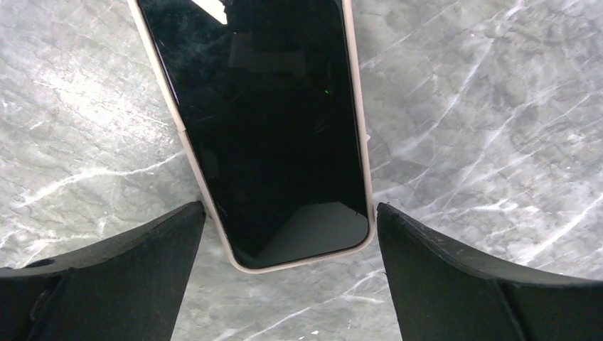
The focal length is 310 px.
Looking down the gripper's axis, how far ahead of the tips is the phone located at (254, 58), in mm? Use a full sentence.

Along the gripper's pointing direction, the phone located at (254, 58) lies ahead of the fingertips by 28 millimetres.

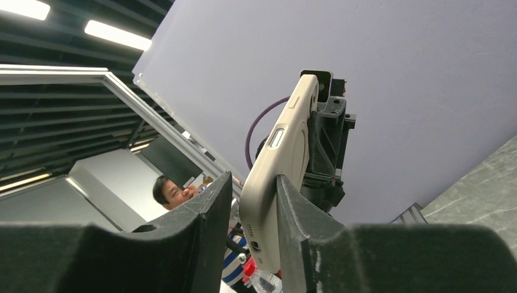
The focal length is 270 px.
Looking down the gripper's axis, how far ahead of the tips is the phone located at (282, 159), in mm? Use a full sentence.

Along the gripper's pointing direction, the phone located at (282, 159) lies ahead of the fingertips by 9 millimetres.

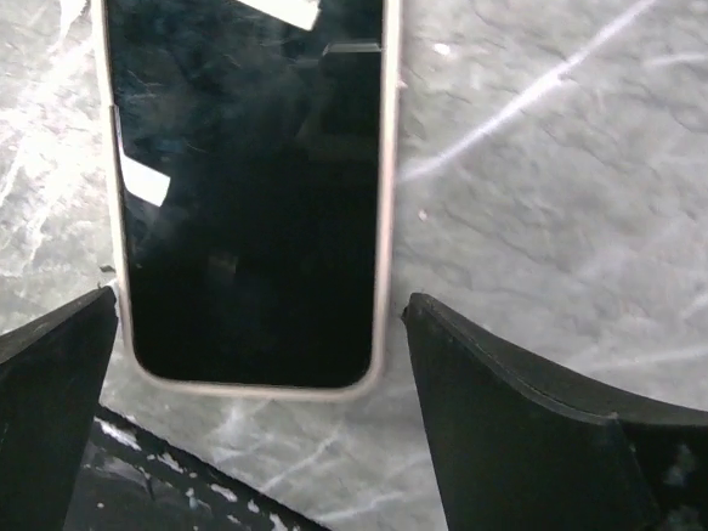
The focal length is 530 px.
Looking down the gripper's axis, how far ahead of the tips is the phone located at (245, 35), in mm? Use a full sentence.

Along the gripper's pointing direction, the phone located at (245, 35) lies ahead of the fingertips by 48 millimetres.

